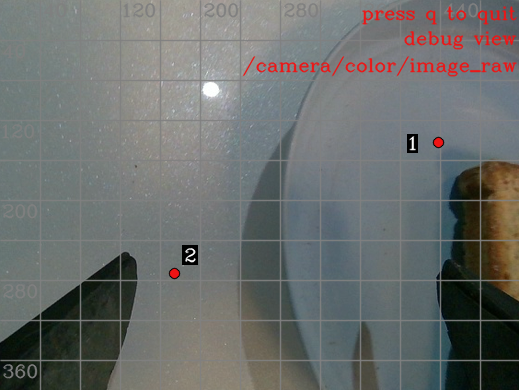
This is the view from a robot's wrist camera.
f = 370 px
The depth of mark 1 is 159 mm.
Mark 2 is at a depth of 131 mm.
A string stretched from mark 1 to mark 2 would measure 122 mm.
